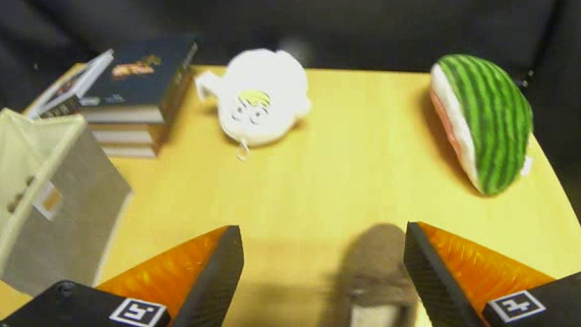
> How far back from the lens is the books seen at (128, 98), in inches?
It's 18.5 in away.
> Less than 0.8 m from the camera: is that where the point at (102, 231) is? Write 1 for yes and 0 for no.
1
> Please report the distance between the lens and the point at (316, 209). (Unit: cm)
44.6 cm, roughly.
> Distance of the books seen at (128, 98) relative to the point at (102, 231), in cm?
About 23.4 cm.
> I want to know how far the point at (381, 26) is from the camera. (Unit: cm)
73.5 cm from the camera.
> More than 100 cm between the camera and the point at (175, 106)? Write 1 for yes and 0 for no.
0
